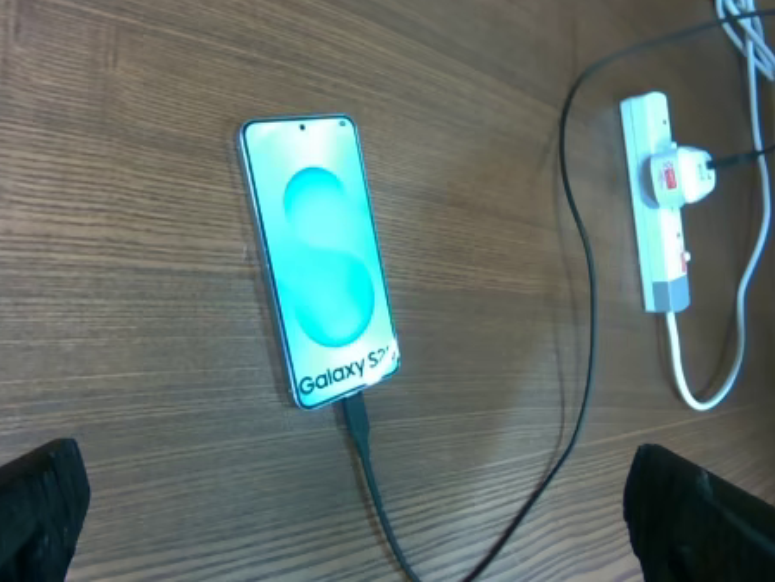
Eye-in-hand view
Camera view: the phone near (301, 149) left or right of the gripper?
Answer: left
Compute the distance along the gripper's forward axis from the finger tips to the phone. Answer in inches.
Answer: roughly 8.3 inches
